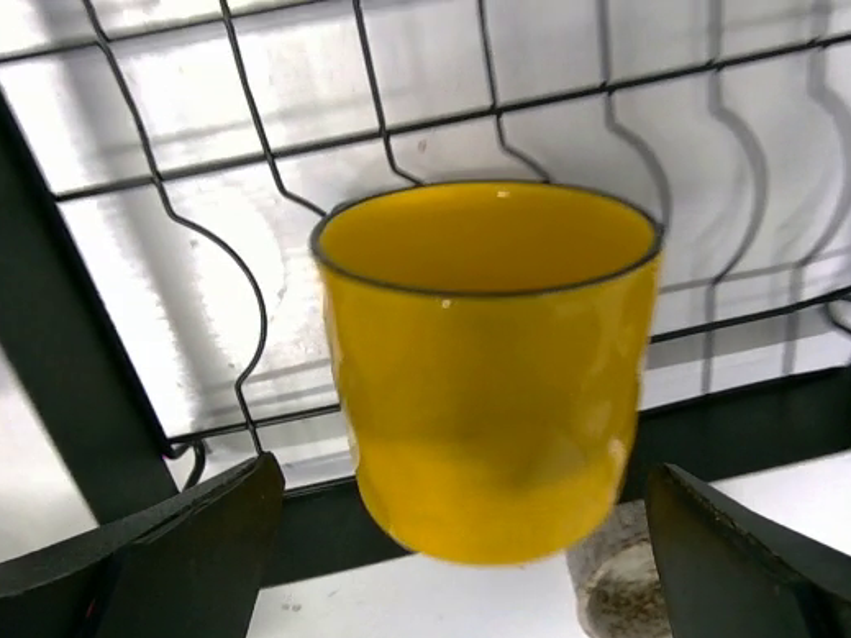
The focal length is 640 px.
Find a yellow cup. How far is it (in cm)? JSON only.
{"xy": [492, 304], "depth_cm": 13.3}
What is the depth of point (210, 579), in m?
0.113
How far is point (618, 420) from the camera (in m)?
0.167
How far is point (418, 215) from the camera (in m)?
0.197
